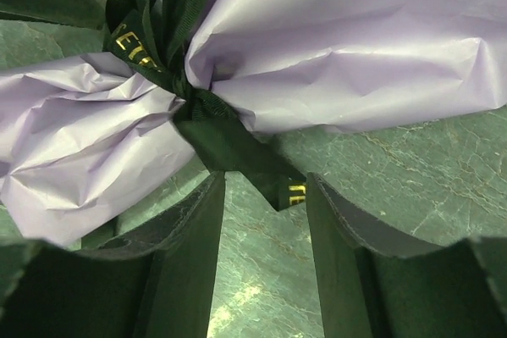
1. Would you say the black ribbon is left or right of the gripper?
Left, no doubt.
2. What lateral offset do the fingertips have to make up to be aligned with the lilac paper seen at (90, 141), in centimeters?
9.0 cm left.
3. Give the along-axis distance from the fingertip plane to the lilac paper seen at (90, 141). (Unit: centimeters)
Estimated 2.8 cm.
4. Measured only along the gripper's pointing direction, how far away from the fingertips is the black ribbon, in centimeters?
Around 5.8 cm forward.
